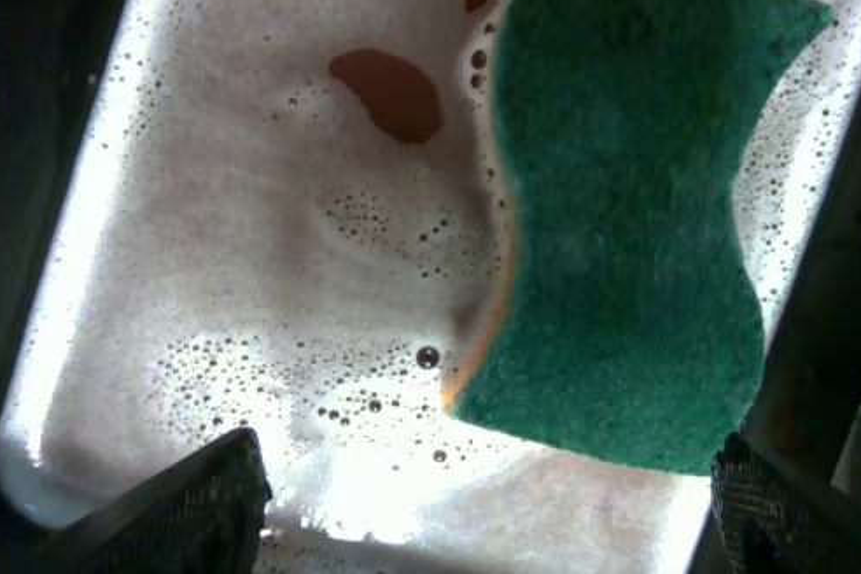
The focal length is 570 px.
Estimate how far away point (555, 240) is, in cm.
12.2
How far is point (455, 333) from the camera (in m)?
0.14
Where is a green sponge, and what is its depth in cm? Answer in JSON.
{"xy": [651, 41], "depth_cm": 11.8}
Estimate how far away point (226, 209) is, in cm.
13.2
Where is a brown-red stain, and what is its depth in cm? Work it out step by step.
Position in the image: (384, 77)
Endpoints: (357, 49), (431, 135)
Span in the image = sqrt((431 - 357)^2 + (135 - 49)^2) = 113 px
True span ≈ 2.6 cm
Distance from the camera = focal length * true span / span in the image = 570 * 2.6 / 113 = 13.1 cm
